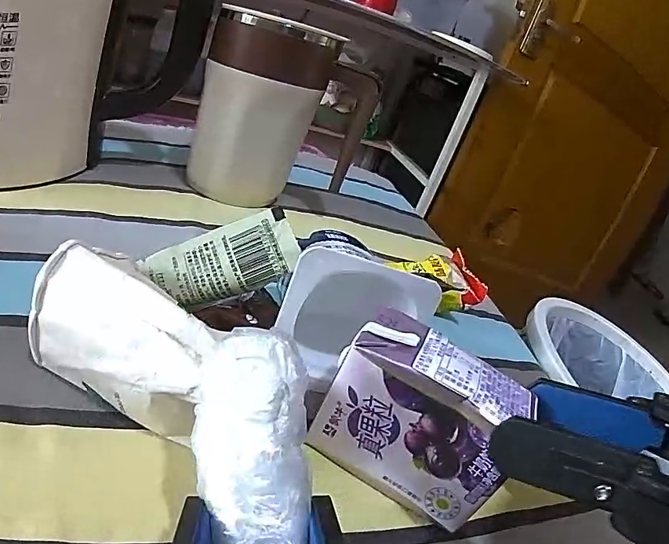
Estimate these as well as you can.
the surface at (x=503, y=284) observed depth ... 150 centimetres
viewer distance to the surface at (x=54, y=500) ... 11 centimetres
dist the surface at (x=430, y=46) to the surface at (x=503, y=284) ... 80 centimetres
d_depth(the surface at (x=536, y=357), the surface at (x=590, y=396)) ... 17 centimetres
Euclidean the surface at (x=536, y=357)–the surface at (x=329, y=491) ... 23 centimetres
range to the surface at (x=430, y=46) ... 100 centimetres
